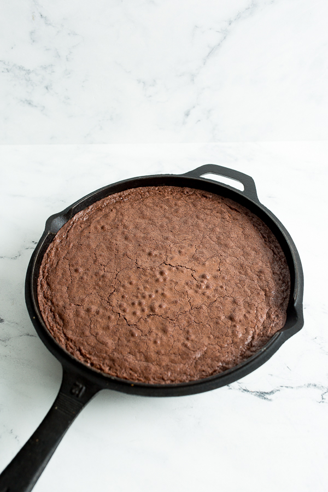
Along the camera's viewing axis, the brownie crust is 53.7 centimetres out.
Between the spot at pixel <212, 140> and the spot at pixel <305, 353>, the one more in the foreground is the spot at pixel <305, 353>.
The z-distance from the camera to the skillet handle at <232, 175> is 61.0 centimetres.
The spot at pixel <69, 9> sits 60.1 centimetres from the camera.
The skillet handle at <232, 175> lies at a distance from the brownie crust at <164, 285> of about 15.7 centimetres.
